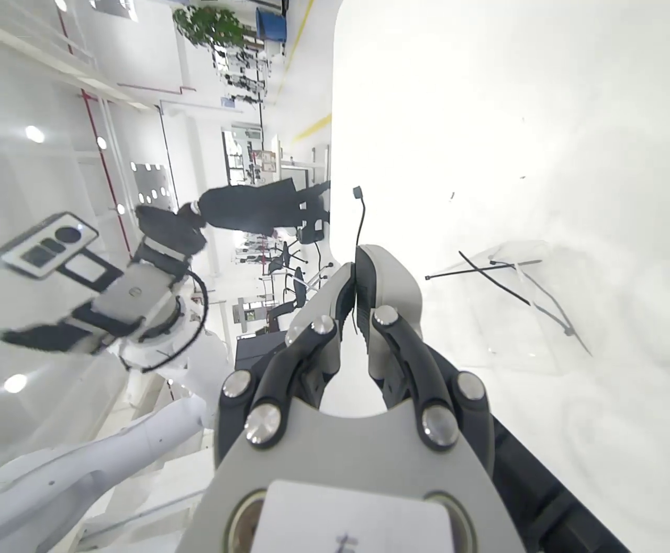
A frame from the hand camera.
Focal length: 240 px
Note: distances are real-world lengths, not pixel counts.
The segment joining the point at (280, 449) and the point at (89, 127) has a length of 7.6 meters.
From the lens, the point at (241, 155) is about 5.5 meters away.
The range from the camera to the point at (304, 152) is 3.7 meters.
